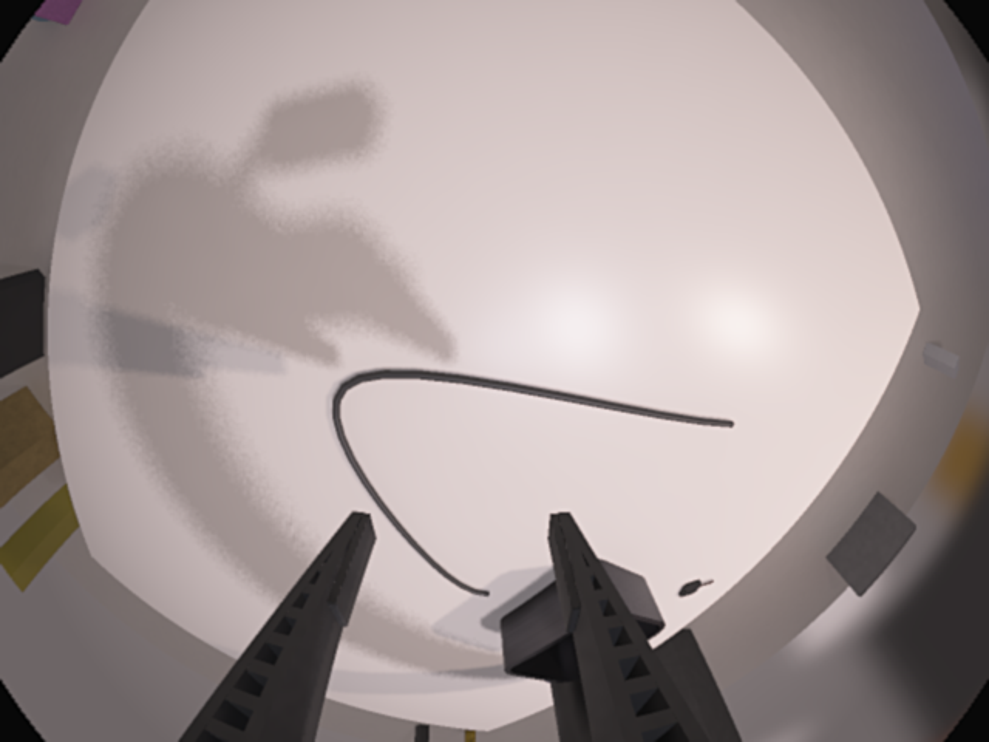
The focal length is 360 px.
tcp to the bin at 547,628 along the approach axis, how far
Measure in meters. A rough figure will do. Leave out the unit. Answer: 0.08
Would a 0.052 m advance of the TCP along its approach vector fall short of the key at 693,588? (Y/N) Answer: Y
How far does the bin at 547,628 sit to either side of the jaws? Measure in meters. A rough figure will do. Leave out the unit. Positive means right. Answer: 0.06
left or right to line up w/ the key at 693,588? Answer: right
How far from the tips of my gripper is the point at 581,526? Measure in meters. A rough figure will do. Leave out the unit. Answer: 0.18
